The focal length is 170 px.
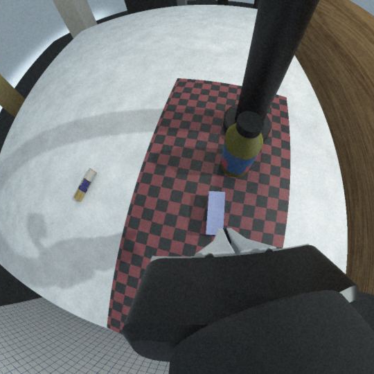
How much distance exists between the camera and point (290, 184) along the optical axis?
261mm

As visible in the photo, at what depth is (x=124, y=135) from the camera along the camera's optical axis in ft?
1.061

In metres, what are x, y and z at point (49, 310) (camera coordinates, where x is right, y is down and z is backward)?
(-0.669, 0.585, -0.483)

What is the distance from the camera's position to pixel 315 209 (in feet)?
0.800

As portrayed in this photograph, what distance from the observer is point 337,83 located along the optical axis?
0.405m

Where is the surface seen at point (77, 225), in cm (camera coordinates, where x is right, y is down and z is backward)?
(-21.1, 7.2, -28.2)

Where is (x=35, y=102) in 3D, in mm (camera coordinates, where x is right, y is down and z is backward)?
(-613, -336, -442)

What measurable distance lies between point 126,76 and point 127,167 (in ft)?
0.933

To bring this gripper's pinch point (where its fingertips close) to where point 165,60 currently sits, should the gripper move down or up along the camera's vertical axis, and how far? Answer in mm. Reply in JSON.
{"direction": "up", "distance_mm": 392}

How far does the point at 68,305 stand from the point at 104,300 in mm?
104

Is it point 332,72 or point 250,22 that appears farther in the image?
point 250,22

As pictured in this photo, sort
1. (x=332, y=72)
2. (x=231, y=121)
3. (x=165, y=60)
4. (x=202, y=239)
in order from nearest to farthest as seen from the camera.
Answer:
(x=202, y=239), (x=231, y=121), (x=165, y=60), (x=332, y=72)

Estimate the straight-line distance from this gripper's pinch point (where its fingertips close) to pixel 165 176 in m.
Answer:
0.170

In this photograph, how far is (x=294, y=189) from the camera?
0.259m

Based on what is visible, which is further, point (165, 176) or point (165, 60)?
point (165, 60)

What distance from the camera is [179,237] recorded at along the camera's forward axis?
258 millimetres

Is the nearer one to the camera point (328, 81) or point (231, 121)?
point (231, 121)

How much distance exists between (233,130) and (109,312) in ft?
1.157

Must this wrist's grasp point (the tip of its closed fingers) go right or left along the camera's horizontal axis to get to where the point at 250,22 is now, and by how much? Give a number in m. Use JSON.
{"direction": "right", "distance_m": 0.225}

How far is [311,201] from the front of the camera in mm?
249

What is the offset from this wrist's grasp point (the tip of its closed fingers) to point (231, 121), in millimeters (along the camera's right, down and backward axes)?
(46, -154, -141)

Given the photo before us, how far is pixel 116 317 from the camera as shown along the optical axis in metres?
0.227

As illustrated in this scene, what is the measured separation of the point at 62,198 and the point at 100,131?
169 mm

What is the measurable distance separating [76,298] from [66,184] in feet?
0.772

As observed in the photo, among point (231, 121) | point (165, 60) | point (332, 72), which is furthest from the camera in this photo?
point (332, 72)

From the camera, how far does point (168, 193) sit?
10.99 inches

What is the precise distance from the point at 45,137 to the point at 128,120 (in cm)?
28.1
